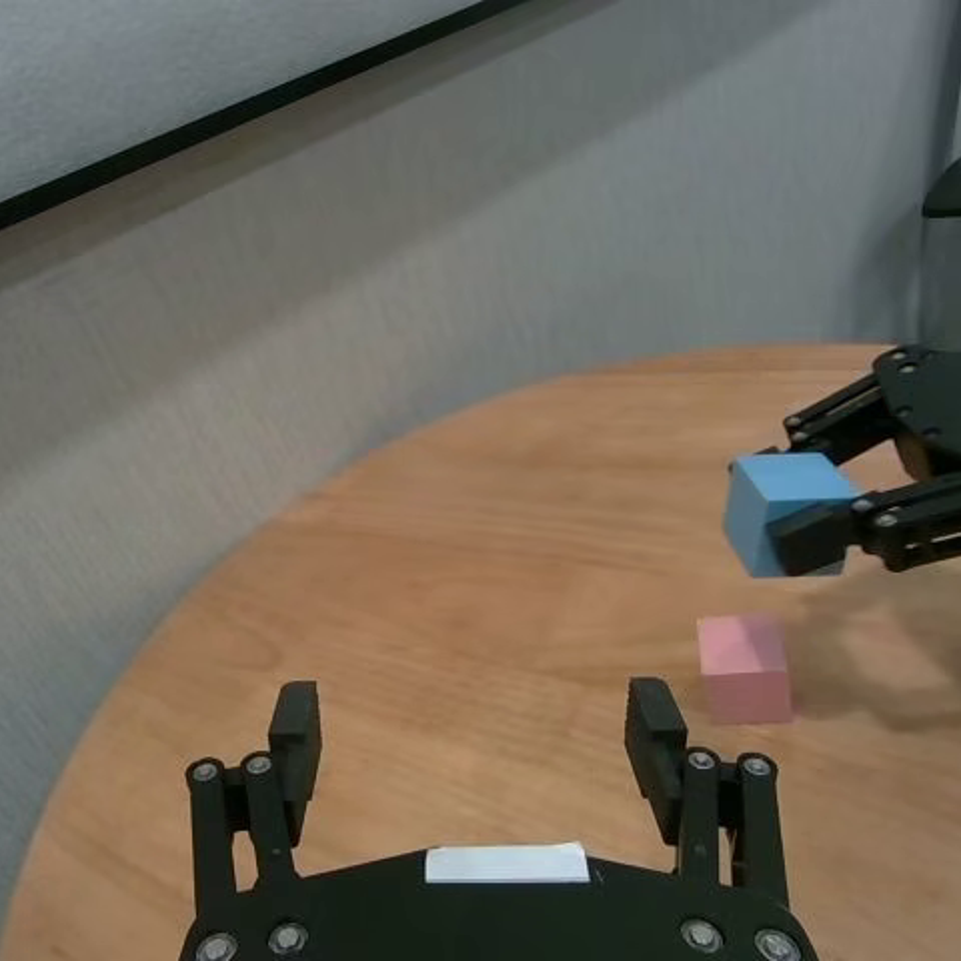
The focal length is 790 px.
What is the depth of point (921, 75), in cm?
109.6
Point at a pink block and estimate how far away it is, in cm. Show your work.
Position in the image: (741, 649)
Edge pixels: (740, 617), (749, 722)
Apparent size = sqrt((749 - 740)^2 + (722 - 617)^2) = 105 px
True size ≈ 4.1 cm
Depth = focal length * true size / apparent size = 790 * 4.1 / 105 = 30.8 cm
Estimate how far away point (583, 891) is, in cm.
10.4
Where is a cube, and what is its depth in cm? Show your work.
Position in the image: (773, 485)
Edge pixels: (733, 547), (818, 454)
Apparent size = sqrt((818 - 733)^2 + (547 - 454)^2) = 126 px
True size ≈ 4.2 cm
Depth = focal length * true size / apparent size = 790 * 4.2 / 126 = 26.3 cm
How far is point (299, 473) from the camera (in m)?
0.568
